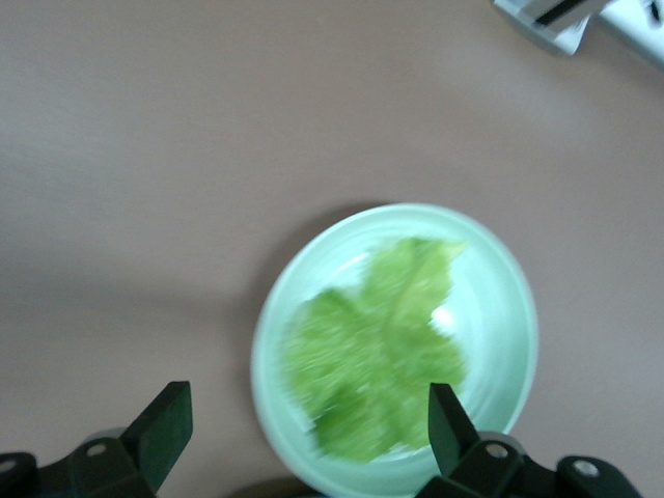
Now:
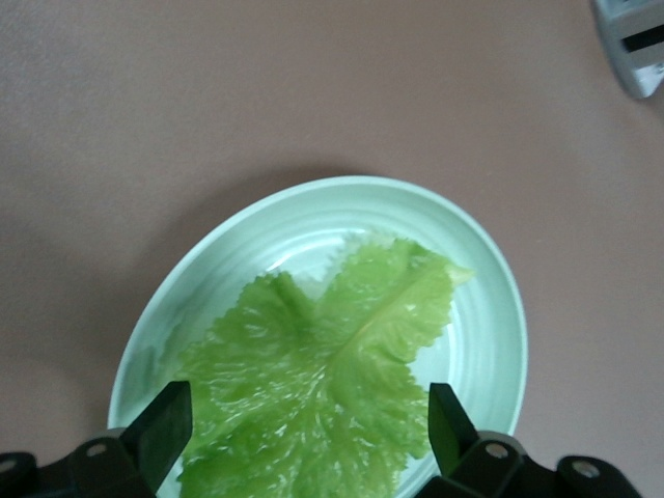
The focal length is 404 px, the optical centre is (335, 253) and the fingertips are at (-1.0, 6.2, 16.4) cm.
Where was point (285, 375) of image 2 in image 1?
[353, 351]
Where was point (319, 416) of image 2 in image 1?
[385, 371]
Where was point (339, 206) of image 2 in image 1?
[356, 232]
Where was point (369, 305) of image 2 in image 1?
[394, 291]
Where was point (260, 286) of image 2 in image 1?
[320, 300]
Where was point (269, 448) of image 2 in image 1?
[357, 401]
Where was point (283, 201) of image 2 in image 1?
[319, 243]
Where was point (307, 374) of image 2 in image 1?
[368, 346]
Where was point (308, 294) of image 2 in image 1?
[351, 296]
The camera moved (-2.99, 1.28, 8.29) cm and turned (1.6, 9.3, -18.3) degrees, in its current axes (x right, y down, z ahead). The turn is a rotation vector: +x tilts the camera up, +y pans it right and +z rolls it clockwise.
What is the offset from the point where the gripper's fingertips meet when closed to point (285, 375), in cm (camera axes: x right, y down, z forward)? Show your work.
Match in image 1: (353, 351)
Lens distortion: small
Without the rotation = (353, 351) rotated by (-1.6, -9.3, 18.3) degrees = (254, 354)
Shift in x = 254 − 285 = -31 px
Pixels from centre = 254 − 335 = -81 px
Depth = (focal length × move right − pixels from centre × move ahead) / shift = (404 × (-2.99) − (-81) × 8.29) / (-31) = (-1207.96 − (-671.49)) / (-31) = -536.47 / (-31) = 17.3 cm
Right of the camera = (x − centre x) × depth / focal length = (285 − 335) × 17.3 / 404 = -2.1 cm
Down from the camera = (y − centre y) × depth / focal length = (375 − 253) × 17.3 / 404 = 5.2 cm
From the fingertips = (right, down, depth) − fingertips = (-2.1, 5.2, 17.3) − (-1.0, 6.2, 16.4) = (-1.1, -1.0, 0.9) cm
Between the fingers? maybe
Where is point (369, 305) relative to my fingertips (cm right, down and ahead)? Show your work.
Match in image 1: (394, 291)
Lens distortion: small
Without the rotation = (394, 291) rotated by (-1.6, -9.3, 18.3) degrees = (313, 308)
Shift in x = 313 − 369 = -56 px
Pixels from centre = 313 − 335 = -22 px
Depth = (focal length × move right − pixels from centre × move ahead) / shift = (404 × (-2.99) − (-22) × 8.29) / (-56) = (-1207.96 − (-182.38)) / (-56) = -1025.58 / (-56) = 18.3 cm
Right of the camera = (x − centre x) × depth / focal length = (369 − 335) × 18.3 / 404 = 1.5 cm
Down from the camera = (y − centre y) × depth / focal length = (305 − 253) × 18.3 / 404 = 2.4 cm
From the fingertips = (right, down, depth) − fingertips = (1.5, 2.4, 18.3) − (-1.0, 6.2, 16.4) = (2.5, -3.8, 1.9) cm
Between the fingers? no
